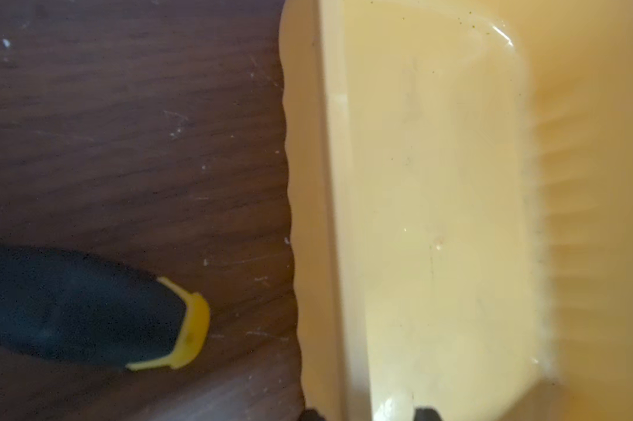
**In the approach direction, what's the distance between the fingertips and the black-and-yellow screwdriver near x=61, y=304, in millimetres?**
10 millimetres

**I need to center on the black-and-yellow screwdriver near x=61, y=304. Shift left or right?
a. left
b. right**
a

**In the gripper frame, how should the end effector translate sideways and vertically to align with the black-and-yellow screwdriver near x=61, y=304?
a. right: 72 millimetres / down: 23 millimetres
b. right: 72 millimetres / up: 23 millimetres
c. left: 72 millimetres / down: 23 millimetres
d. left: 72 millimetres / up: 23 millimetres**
d

